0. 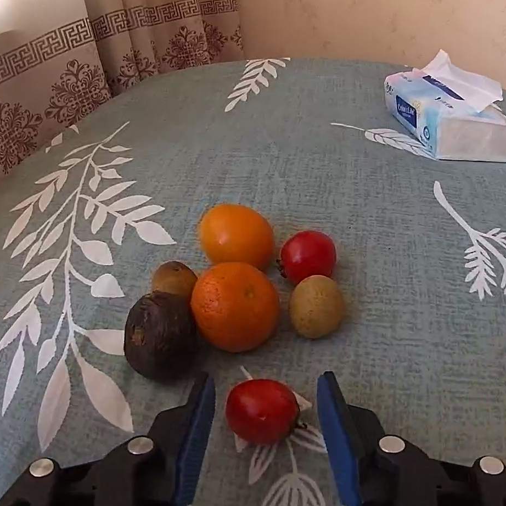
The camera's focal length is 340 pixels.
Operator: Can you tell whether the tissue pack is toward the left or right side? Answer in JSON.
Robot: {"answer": "right"}
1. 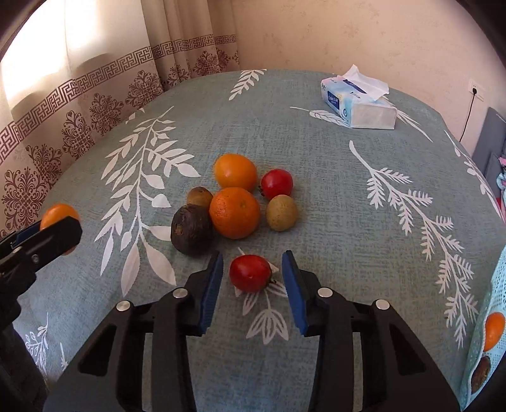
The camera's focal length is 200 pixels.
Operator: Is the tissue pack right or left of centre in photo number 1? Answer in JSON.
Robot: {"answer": "right"}
